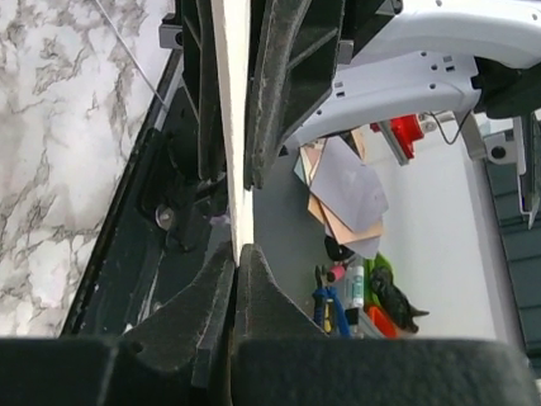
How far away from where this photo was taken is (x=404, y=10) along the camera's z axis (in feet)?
1.041

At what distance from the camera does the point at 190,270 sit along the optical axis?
56.0 cm

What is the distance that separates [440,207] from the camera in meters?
2.755

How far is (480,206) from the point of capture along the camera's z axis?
2.655m

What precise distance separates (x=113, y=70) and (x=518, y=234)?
2316 millimetres

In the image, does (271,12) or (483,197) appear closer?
(271,12)

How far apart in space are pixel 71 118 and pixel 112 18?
155 millimetres

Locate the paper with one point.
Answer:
(229, 71)

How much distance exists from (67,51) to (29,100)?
0.264 ft

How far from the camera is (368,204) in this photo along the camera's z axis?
0.949 m

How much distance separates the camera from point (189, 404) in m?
0.061

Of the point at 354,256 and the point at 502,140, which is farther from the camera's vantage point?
the point at 354,256

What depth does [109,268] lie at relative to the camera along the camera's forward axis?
46.1 cm

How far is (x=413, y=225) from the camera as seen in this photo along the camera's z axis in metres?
2.785

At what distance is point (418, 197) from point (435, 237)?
25.9 cm

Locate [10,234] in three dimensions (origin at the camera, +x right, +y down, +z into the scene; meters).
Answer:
(-0.204, 0.024, 0.385)

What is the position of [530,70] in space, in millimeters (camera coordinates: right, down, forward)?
(223, -114, 424)

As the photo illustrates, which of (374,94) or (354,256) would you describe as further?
(354,256)
